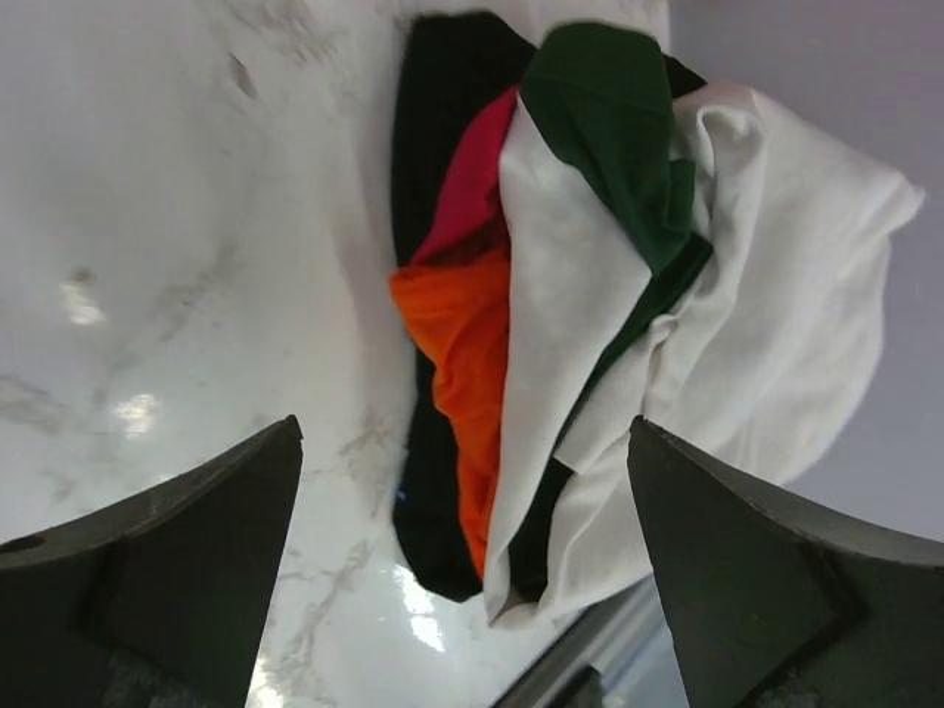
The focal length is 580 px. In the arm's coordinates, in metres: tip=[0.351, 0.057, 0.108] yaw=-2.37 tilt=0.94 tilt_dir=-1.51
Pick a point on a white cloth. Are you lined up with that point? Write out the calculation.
White cloth: at (758, 368)
Where the gripper would land, going straight down: (293, 372)
Error right in the picture ≈ 0.166 m
Error up in the picture ≈ -0.007 m
Picture right, in the arm's axes = (cos(yaw), sin(yaw)) = (cos(-2.37), sin(-2.37)) = (-0.717, -0.697)
Picture up, in the arm's axes = (-sin(yaw), cos(yaw)) = (0.697, -0.717)
Move = error right * picture right + error up * picture up = 0.166 * (-0.717, -0.697) + (-0.007) * (0.697, -0.717) = (-0.124, -0.111) m
Goal = tip + move = (0.351, 0.057) + (-0.124, -0.111) = (0.227, -0.054) m
Length of the move = sqrt((-0.124)^2 + (-0.111)^2) = 0.166 m
Lined up (within 0.02 m)? 0.166 >= 0.02, so no
